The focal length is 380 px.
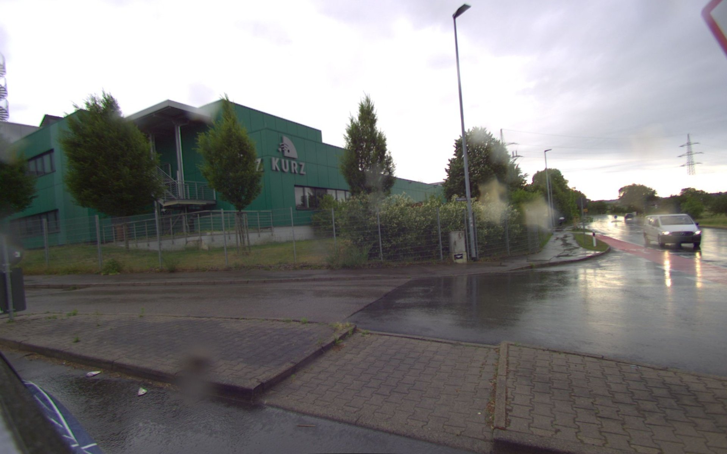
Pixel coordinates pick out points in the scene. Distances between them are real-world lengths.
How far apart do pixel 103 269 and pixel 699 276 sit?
63.6 ft

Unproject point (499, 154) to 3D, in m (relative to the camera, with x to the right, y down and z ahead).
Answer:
(8.39, -4.09, 22.36)

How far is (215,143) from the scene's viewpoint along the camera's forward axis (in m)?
15.2

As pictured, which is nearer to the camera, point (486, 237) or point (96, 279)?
point (96, 279)

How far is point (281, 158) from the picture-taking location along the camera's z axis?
22933 millimetres

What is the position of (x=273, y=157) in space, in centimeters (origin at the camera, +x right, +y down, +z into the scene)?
(-497, -395, 2236)

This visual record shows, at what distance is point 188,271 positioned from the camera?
1376cm

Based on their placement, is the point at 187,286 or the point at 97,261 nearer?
the point at 187,286

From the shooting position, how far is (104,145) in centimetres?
1638

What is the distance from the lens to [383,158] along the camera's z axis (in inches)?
686

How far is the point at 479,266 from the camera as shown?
51.6 ft

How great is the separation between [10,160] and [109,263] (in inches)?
533

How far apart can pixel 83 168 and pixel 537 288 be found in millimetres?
22147

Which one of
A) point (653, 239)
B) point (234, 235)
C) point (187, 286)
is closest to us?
point (187, 286)

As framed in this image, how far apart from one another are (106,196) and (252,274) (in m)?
8.95

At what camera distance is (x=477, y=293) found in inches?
612

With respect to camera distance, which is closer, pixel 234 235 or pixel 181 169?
pixel 234 235

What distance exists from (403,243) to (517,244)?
803 cm

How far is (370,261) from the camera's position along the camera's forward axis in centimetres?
1443

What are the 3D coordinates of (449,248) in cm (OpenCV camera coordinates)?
(416, 102, 1717)

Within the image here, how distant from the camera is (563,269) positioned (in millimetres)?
13324

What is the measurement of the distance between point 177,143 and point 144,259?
40.9 ft

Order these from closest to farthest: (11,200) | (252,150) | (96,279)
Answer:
1. (96,279)
2. (252,150)
3. (11,200)
